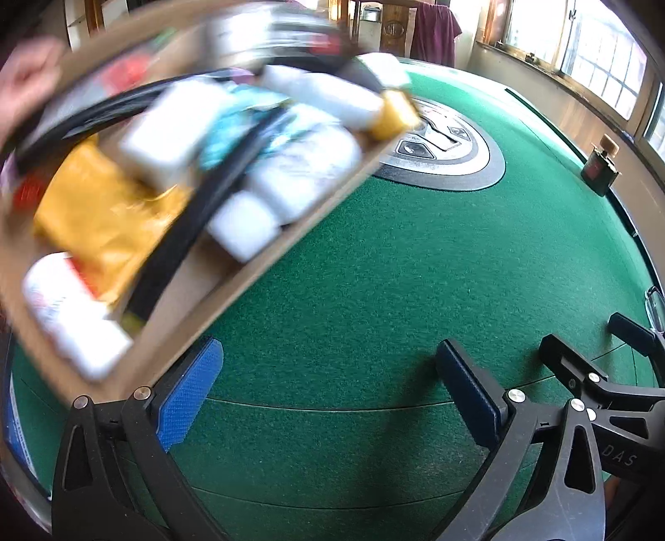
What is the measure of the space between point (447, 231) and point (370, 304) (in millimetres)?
78

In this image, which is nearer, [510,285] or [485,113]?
[510,285]

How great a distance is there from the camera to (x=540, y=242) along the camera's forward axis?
15.5 centimetres

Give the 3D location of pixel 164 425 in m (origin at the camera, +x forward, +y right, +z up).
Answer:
(0.054, -0.049, -0.046)

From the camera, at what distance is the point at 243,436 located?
0.096m

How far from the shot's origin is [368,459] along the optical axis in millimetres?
91

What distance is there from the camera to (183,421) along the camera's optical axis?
2.63 inches

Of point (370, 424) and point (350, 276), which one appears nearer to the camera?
point (370, 424)

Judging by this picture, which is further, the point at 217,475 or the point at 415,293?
the point at 415,293

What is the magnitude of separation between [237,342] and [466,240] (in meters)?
0.155

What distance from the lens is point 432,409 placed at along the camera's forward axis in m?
0.102

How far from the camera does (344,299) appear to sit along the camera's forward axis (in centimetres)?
13.4

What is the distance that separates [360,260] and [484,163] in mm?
184

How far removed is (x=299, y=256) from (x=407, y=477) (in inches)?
5.18

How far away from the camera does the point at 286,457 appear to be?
0.092 m

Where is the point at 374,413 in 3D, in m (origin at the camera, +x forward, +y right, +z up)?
(0.103, 0.021, -0.064)

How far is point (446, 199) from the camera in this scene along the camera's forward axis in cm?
17.6

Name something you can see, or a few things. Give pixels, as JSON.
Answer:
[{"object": "yellow packet", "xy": [104, 217]}, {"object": "black strap", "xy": [183, 233]}, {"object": "cardboard box", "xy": [233, 287]}]
